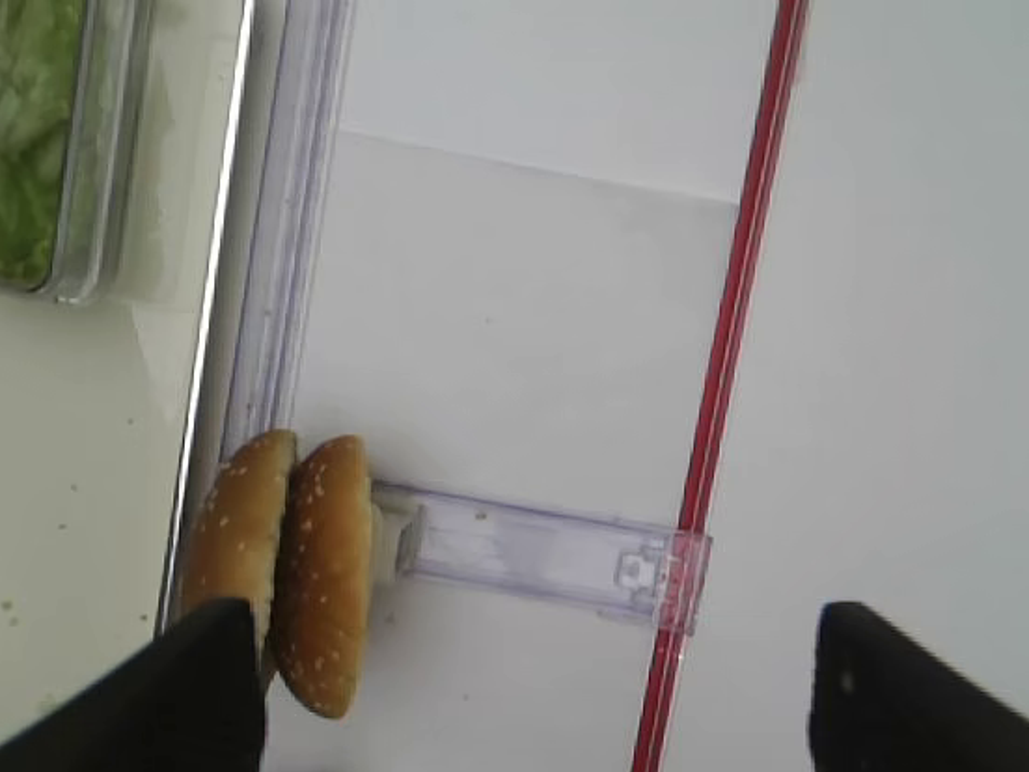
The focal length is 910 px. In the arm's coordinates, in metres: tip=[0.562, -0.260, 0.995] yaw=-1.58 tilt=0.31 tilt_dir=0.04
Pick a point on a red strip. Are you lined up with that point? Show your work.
Red strip: at (707, 435)
Going straight down, the gripper lands at: (541, 463)
Gap right in the image ≈ 0.063 m
Gap up in the image ≈ 0.012 m
Image right, in the arm's axes = (cos(yaw), sin(yaw)) = (cos(-1.58), sin(-1.58)) = (-0.009, -1.000)
Image up, in the arm's axes = (-sin(yaw), cos(yaw)) = (1.000, -0.009)
Move = gap right * image right + gap up * image up = 0.063 * (-0.009, -1.000) + 0.012 * (1.000, -0.009) = (0.011, -0.063) m
Target = tip + move = (0.562, -0.260) + (0.011, -0.063) = (0.573, -0.323) m
Length of the move = sqrt(0.011^2 + (-0.063)^2) = 0.064 m
Lined up (within 0.02 m)? 0.064 >= 0.02, so no
